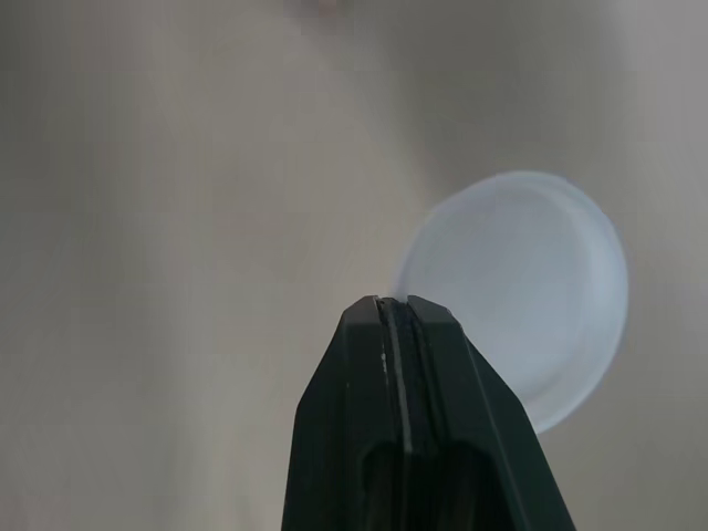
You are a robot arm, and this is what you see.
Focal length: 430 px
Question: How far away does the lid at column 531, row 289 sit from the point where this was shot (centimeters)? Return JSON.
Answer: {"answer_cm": 12.1}

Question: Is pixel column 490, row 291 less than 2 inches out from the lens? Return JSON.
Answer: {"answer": false}

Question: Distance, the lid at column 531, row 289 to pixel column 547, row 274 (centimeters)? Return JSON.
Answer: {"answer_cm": 0.6}

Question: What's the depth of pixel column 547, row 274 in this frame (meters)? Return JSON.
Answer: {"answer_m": 0.121}

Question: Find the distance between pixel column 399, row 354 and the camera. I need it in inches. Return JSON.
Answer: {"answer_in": 2.7}

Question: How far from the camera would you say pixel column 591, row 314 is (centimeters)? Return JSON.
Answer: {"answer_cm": 12.7}

